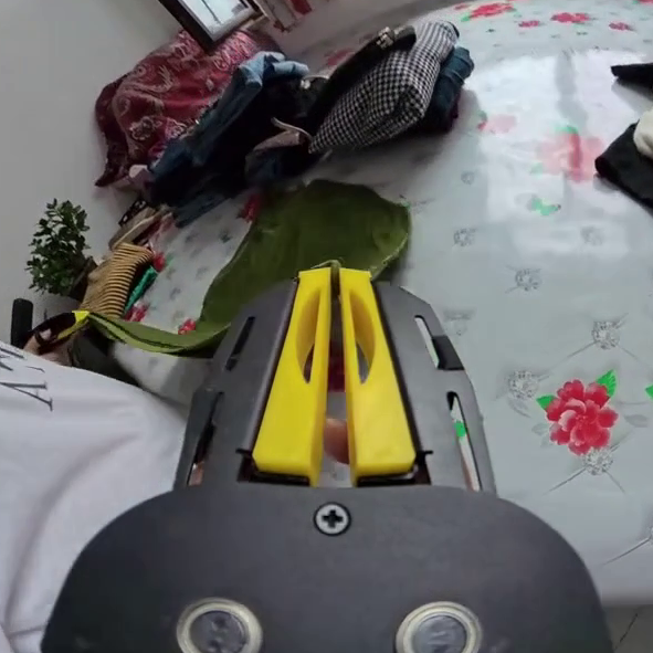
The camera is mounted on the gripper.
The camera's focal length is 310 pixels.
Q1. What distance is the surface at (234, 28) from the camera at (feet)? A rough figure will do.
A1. 4 feet

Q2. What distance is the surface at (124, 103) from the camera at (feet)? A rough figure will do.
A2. 4 feet

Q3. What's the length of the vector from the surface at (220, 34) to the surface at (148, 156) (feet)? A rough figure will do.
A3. 3 feet

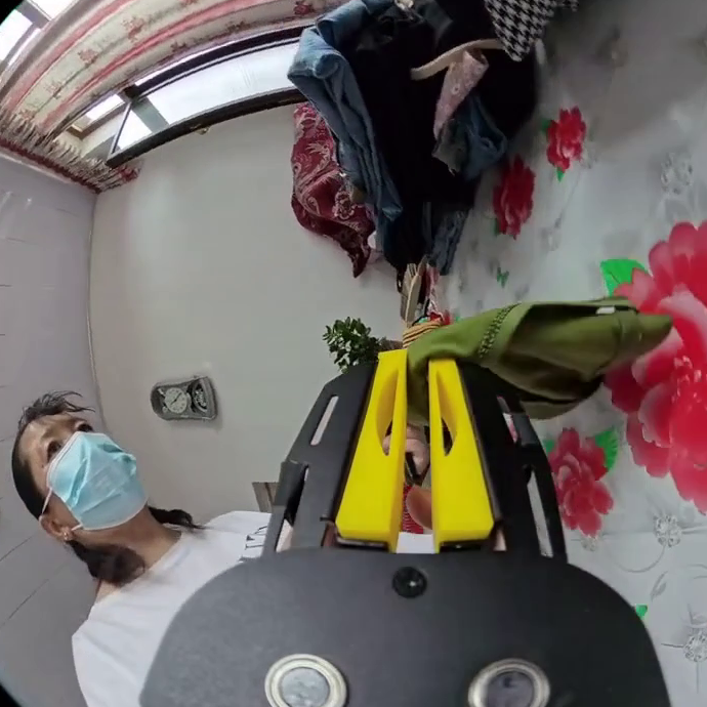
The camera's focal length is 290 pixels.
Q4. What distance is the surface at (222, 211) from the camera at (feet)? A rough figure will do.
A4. 5 feet

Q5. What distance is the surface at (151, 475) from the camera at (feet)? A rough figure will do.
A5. 6 feet

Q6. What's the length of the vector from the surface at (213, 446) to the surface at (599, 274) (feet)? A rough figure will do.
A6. 7 feet

